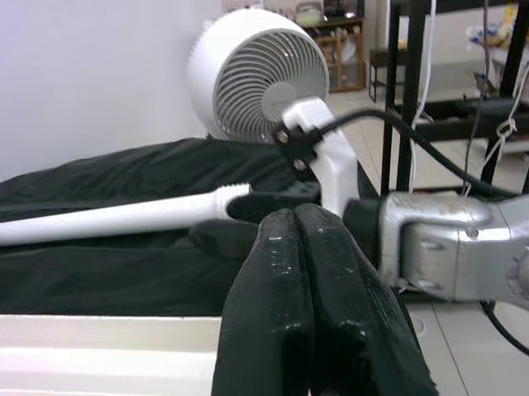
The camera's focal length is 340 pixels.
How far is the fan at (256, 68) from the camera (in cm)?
56.2
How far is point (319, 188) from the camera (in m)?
0.24
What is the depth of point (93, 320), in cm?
21.4
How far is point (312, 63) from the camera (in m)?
0.58
